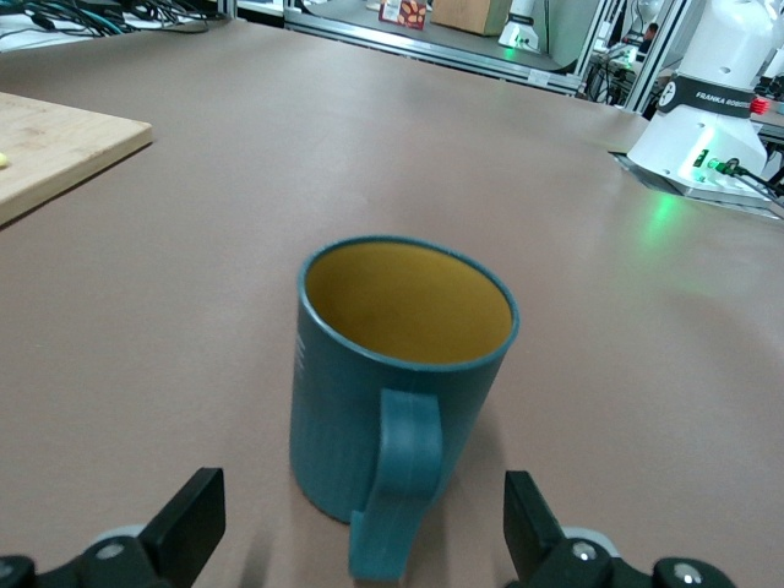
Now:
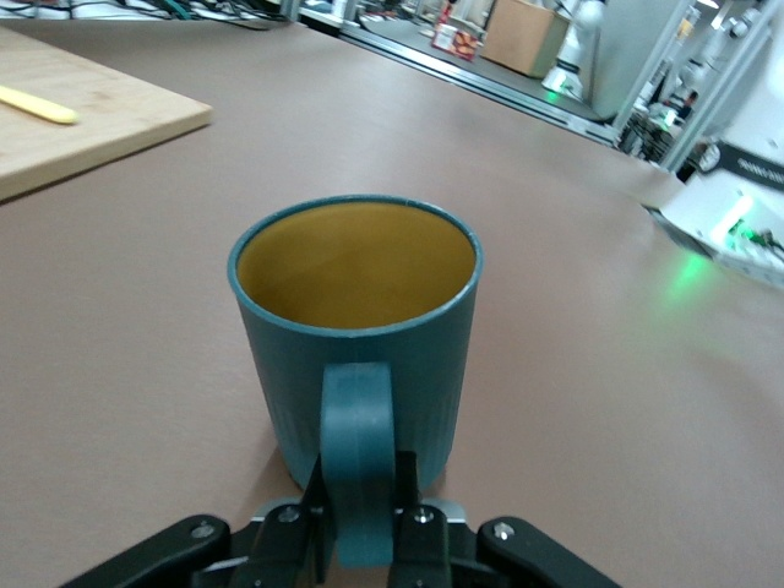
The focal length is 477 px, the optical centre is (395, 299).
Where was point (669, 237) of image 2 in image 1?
[638, 180]
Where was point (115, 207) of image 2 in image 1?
[61, 247]
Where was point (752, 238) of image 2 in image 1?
[719, 167]
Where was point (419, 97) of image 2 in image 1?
[370, 76]
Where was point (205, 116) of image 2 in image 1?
[146, 135]
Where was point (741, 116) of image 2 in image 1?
[693, 47]
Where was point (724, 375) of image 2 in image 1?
[702, 313]
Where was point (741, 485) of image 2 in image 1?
[724, 422]
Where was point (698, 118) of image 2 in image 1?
[658, 51]
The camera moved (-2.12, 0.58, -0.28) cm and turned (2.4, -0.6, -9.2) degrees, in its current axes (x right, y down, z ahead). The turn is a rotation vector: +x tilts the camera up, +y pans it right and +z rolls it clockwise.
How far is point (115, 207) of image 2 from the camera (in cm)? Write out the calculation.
Match in image 1: (61, 247)
Lens distortion: small
Without the rotation = (61, 247) rotated by (-2.4, 0.6, 9.2) degrees = (81, 216)
Disparity in x = 81 - 115 = -34 px
Pixels from centre = 81 - 395 = -314 px
Depth = (focal length · move right - pixels from centre · move ahead) / disparity = (477 · (-2.12) - (-314) · (-0.28)) / (-34) = (-1011.24 - 87.92) / (-34) = -1099.16 / (-34) = 32.3 cm
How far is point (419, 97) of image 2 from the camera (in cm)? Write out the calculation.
Match in image 1: (370, 76)
Lens distortion: small
Without the rotation = (370, 76) rotated by (-2.4, 0.6, 9.2) degrees = (409, 99)
Disparity in x = 409 - 419 = -10 px
Pixels from centre = 409 - 395 = 14 px
Depth = (focal length · move right - pixels from centre · move ahead) / disparity = (477 · (-2.12) - 14 · (-0.28)) / (-10) = (-1011.24 - (-3.92)) / (-10) = -1007.32 / (-10) = 100.7 cm
